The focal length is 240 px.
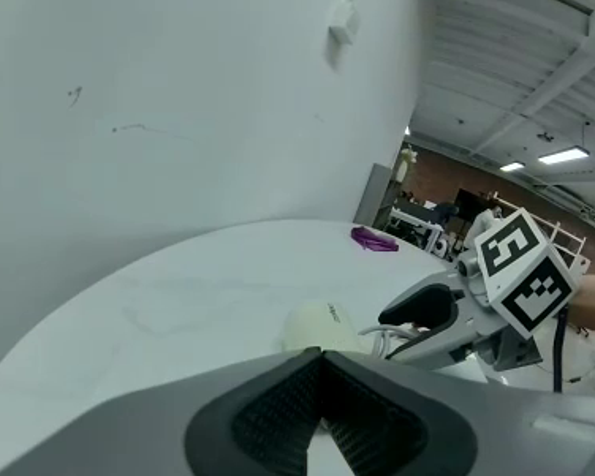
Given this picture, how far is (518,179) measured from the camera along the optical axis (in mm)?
3621

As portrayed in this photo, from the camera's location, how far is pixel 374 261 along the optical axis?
0.628 m

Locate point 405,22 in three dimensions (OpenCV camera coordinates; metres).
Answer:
(0.560, -1.159, 0.938)

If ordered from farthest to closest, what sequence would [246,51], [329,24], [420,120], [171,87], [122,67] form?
1. [420,120]
2. [329,24]
3. [246,51]
4. [171,87]
5. [122,67]

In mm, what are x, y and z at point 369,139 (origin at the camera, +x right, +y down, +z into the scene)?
(390, -542, 1220)

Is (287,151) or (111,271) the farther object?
(287,151)

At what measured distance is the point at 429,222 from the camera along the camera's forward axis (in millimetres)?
4138

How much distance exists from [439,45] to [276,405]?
3312mm

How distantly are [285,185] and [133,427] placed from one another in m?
0.668

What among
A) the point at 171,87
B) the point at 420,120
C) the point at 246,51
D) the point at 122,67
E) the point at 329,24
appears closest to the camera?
the point at 122,67

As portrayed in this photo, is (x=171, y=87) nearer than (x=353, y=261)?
Yes

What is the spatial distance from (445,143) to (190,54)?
16.986ft

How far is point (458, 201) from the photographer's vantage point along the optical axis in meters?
4.210

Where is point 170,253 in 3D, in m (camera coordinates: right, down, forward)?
(-0.210, 0.026, 0.373)

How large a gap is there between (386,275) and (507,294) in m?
0.424

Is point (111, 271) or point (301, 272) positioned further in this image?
point (301, 272)

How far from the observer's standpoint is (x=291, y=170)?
2.217ft

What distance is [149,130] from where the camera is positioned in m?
0.297

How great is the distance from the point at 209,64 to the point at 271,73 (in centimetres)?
15.9

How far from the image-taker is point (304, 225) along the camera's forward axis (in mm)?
738

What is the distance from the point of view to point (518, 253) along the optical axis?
14.8 cm

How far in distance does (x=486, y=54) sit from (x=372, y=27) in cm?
229.9

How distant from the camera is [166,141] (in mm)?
328
